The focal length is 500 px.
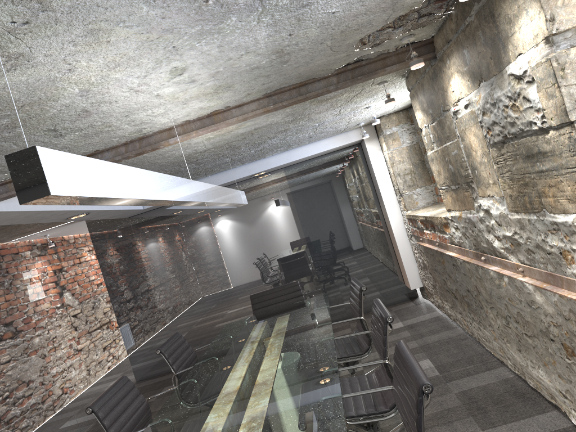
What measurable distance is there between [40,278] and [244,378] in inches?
132

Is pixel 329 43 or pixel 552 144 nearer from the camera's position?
pixel 552 144

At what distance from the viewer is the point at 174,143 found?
3.04 meters

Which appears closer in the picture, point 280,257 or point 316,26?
point 316,26

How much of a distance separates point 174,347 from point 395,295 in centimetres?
332

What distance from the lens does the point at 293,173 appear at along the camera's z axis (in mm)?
6141

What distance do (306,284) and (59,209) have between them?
3159 mm

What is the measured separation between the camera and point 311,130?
4.85m

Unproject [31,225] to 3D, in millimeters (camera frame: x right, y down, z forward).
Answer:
(-2630, 95, 5121)

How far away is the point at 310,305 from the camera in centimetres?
389

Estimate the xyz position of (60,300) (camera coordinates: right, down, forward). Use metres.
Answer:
(-2.38, 0.88, 5.21)

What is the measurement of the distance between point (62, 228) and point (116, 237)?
75 centimetres

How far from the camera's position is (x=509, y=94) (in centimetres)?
207

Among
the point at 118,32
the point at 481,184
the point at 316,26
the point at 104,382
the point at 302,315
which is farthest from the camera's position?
the point at 104,382

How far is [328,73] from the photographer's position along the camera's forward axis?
291 cm

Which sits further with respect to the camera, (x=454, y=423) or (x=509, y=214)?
(x=454, y=423)

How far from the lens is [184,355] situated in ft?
11.9

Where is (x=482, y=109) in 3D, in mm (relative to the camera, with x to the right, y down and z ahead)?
(937, -511, 2405)

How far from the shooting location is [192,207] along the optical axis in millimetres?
6245

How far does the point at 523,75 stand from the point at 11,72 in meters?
1.83

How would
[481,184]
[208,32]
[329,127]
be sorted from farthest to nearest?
[329,127]
[481,184]
[208,32]

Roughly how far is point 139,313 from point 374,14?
203 inches

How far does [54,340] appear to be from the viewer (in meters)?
4.89
